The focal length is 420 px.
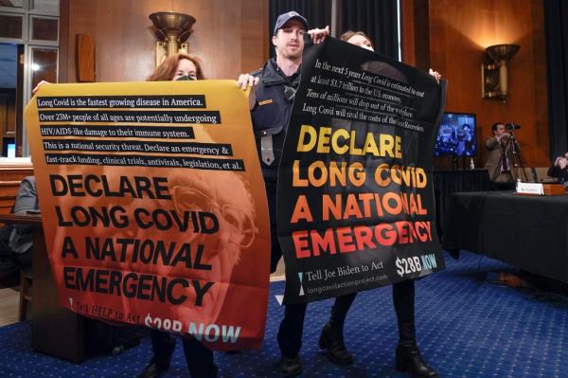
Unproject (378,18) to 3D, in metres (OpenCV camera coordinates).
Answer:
(1.29, -2.33, 5.70)

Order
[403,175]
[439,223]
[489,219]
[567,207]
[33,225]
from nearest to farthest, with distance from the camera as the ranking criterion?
[403,175]
[33,225]
[567,207]
[489,219]
[439,223]

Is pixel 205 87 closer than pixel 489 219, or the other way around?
pixel 205 87

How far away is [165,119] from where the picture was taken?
103cm

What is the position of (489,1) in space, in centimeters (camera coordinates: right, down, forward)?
(307, -280, 623)

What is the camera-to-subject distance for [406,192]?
134 centimetres

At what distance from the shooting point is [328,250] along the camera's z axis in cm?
110

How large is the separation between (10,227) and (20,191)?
0.79 feet

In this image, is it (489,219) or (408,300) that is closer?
(408,300)

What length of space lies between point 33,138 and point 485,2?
6.79 metres

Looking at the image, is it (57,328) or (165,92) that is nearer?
(165,92)

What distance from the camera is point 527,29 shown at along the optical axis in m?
6.37

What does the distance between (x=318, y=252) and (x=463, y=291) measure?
90.4 inches

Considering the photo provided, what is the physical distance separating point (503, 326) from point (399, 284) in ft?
3.54

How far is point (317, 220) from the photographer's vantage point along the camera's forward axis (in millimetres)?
1097

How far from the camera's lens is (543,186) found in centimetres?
270

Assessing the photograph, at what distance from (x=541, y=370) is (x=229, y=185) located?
1512 mm

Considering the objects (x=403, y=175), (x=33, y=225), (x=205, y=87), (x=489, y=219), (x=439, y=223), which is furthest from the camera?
(x=439, y=223)

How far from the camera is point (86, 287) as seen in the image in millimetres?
1084

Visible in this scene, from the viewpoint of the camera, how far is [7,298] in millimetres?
2908

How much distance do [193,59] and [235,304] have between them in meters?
0.90

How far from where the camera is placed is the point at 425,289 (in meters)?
3.04

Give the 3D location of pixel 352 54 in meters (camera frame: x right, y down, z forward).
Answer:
(0.19, -0.36, 1.13)
